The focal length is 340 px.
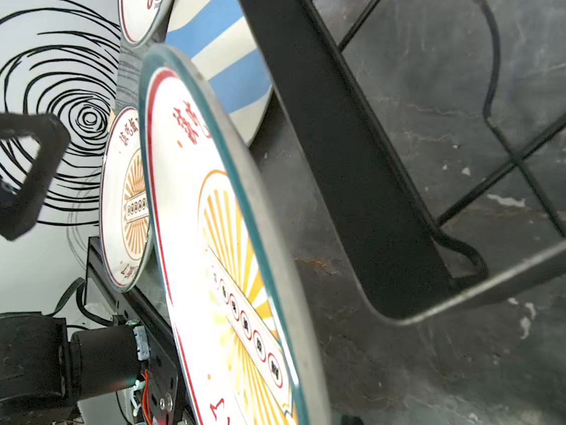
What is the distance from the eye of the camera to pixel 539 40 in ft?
0.373

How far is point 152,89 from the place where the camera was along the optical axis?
0.159 metres

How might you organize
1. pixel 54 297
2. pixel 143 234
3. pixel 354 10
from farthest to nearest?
pixel 54 297 → pixel 143 234 → pixel 354 10

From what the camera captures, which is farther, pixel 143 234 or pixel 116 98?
pixel 116 98

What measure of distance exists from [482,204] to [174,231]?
0.538 feet

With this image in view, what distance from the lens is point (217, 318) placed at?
0.187m

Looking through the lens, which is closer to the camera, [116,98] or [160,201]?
[160,201]

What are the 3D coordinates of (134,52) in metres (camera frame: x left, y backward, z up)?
(0.189, -0.492, 0.193)

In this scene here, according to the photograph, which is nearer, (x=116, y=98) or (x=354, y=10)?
(x=354, y=10)

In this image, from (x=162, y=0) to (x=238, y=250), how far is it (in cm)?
30.5

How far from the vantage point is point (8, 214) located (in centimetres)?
22.2

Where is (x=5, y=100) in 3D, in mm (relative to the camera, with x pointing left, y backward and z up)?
(389, -556, 146)

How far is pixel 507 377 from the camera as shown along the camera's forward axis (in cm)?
11.1

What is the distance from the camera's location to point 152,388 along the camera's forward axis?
0.351m

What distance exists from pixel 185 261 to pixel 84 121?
50.2 centimetres

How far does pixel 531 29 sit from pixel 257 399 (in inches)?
6.79

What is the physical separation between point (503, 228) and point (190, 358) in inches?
7.39

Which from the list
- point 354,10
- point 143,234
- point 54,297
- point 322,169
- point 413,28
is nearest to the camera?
point 322,169

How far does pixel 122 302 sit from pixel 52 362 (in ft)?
0.434

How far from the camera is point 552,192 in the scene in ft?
0.349

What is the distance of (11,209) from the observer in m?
0.221

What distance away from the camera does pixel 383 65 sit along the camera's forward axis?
0.167m

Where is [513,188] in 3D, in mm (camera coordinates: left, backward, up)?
(-85, -116, 8)
